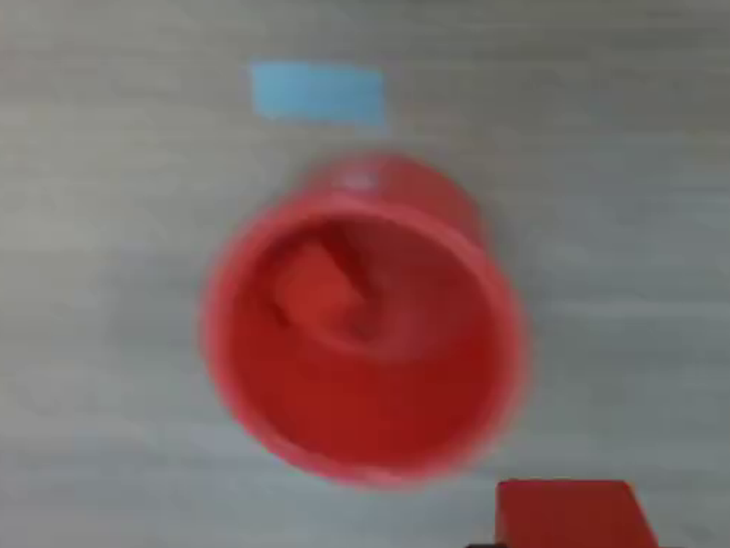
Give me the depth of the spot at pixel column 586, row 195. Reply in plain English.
The spot at pixel column 586, row 195 sits about 31.0 cm away.
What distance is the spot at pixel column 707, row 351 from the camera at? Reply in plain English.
That's 32.9 cm.
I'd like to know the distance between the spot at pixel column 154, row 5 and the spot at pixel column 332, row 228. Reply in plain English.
I get 9.3 cm.
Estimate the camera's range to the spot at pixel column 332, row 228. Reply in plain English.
About 30.7 cm from the camera.
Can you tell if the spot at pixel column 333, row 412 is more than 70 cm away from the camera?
No
